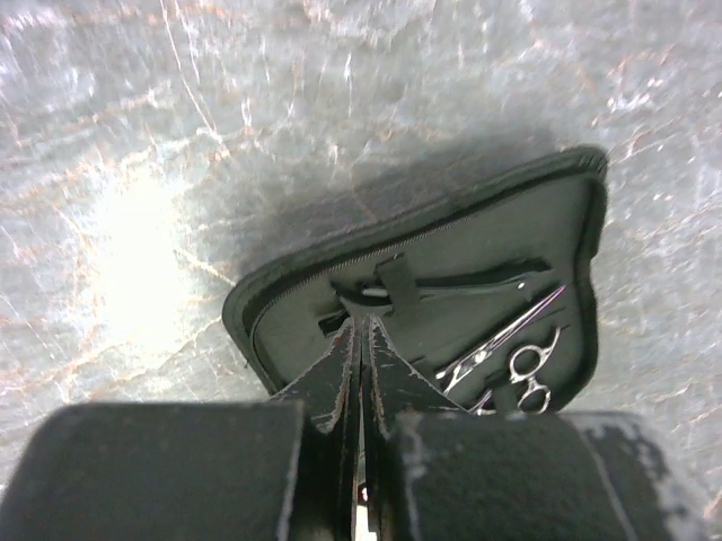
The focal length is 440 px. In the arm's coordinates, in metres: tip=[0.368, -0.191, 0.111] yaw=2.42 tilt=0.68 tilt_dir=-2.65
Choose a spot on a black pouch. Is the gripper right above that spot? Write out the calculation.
Black pouch: pixel (452, 269)
Where the gripper would land: (324, 277)
Offset right in the image ≈ 0.080 m
Offset up in the image ≈ -0.007 m
Image right, in the arm's axes = (cos(yaw), sin(yaw)) = (cos(2.42), sin(2.42)) = (-0.751, 0.661)
Image up, in the arm's axes = (-sin(yaw), cos(yaw)) = (-0.661, -0.751)
Move = offset right · image right + offset up · image up = 0.080 · (-0.751, 0.661) + (-0.007) · (-0.661, -0.751) = (-0.055, 0.058) m
New position = tip + move = (0.368, -0.191) + (-0.055, 0.058) = (0.313, -0.133) m
Length of the move = √((-0.055)² + 0.058²) = 0.080 m
Lined up (within 0.02 m)? 0.080 ≥ 0.02, so no
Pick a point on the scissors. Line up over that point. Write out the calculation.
Scissors: pixel (459, 369)
Where the gripper would land: (324, 277)
Offset right in the image ≈ 0.090 m
Offset up in the image ≈ -0.074 m
Image right, in the arm's axes = (cos(yaw), sin(yaw)) = (cos(2.42), sin(2.42)) = (-0.751, 0.661)
Image up, in the arm's axes = (-sin(yaw), cos(yaw)) = (-0.661, -0.751)
Move = offset right · image right + offset up · image up = 0.090 · (-0.751, 0.661) + (-0.074) · (-0.661, -0.751) = (-0.019, 0.115) m
New position = tip + move = (0.368, -0.191) + (-0.019, 0.115) = (0.349, -0.076) m
Length of the move = √((-0.019)² + 0.115²) = 0.117 m
Lined up to begin with (within 0.02 m)? 0.117 ≥ 0.02, so no
